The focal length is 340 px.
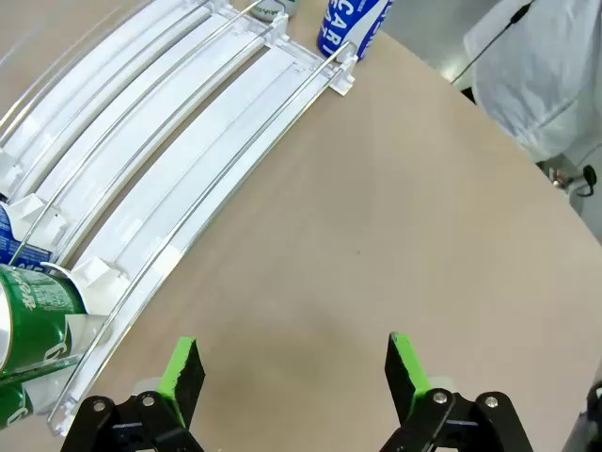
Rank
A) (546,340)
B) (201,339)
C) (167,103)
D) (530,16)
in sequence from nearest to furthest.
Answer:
(201,339) < (167,103) < (546,340) < (530,16)

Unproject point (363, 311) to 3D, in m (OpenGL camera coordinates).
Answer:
(0.049, -0.059, -0.263)

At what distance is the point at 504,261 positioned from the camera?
0.296 m

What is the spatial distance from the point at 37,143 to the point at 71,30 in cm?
14.7

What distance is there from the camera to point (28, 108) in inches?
9.54

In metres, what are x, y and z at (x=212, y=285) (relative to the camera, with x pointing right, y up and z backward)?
(-0.066, -0.037, -0.246)

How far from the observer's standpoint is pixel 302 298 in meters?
0.256

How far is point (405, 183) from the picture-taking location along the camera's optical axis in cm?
29.1

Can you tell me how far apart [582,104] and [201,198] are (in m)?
0.632

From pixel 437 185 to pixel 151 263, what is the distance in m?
0.252

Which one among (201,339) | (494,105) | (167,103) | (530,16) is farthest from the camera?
(494,105)

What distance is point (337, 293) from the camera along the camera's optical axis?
261 millimetres

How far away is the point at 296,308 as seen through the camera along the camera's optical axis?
0.834 feet

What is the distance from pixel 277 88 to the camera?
11.06 inches

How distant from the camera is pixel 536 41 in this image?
1.474 ft

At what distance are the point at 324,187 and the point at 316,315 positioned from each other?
0.335ft

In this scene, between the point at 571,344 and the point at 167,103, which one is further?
the point at 571,344

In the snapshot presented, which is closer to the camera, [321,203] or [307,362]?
[307,362]

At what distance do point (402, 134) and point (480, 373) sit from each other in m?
0.235

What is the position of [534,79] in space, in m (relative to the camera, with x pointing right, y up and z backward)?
(0.433, 0.290, -0.485)

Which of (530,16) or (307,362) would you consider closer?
(307,362)

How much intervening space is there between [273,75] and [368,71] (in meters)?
0.097

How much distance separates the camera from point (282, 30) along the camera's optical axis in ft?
0.923
